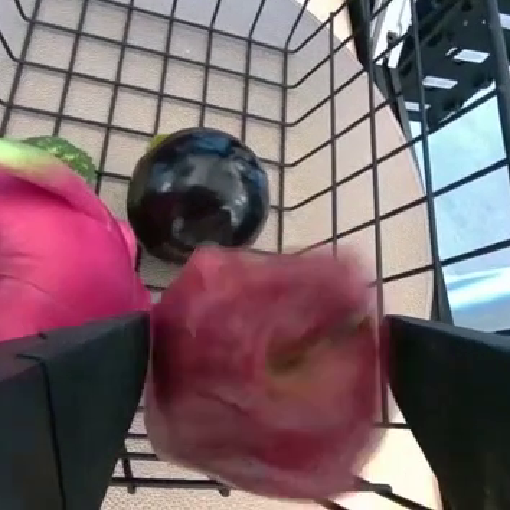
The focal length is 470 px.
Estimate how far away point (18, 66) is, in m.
0.254
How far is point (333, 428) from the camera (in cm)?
10.0
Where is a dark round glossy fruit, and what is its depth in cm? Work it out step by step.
Location: (198, 199)
Edges: (127, 210), (266, 174)
Span in pixels = sqrt((266 - 127)^2 + (210 - 174)^2) = 144 px
Physical span: about 6.4 cm
Depth = focal length * physical span / span in pixels = 470 * 6.4 / 144 = 20.9 cm
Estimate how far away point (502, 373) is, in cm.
7.5
